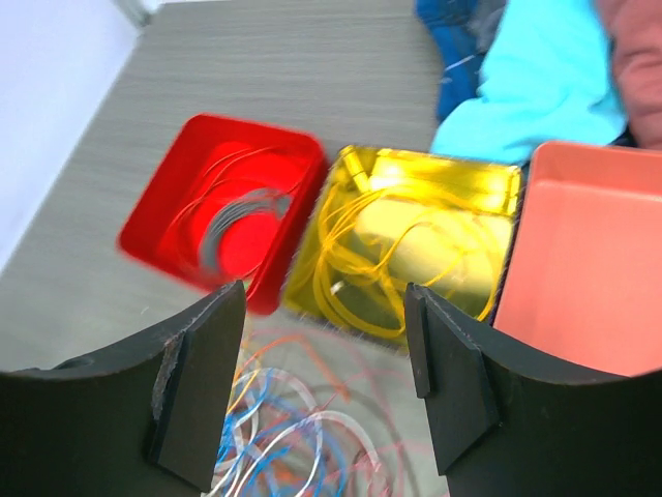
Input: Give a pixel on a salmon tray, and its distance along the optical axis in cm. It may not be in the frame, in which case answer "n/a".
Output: (590, 281), 33 centimeters
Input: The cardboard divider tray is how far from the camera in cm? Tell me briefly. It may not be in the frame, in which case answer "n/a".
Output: n/a
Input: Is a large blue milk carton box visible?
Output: No
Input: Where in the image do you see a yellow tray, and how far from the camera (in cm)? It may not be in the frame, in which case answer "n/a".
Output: (434, 171), 37 centimeters
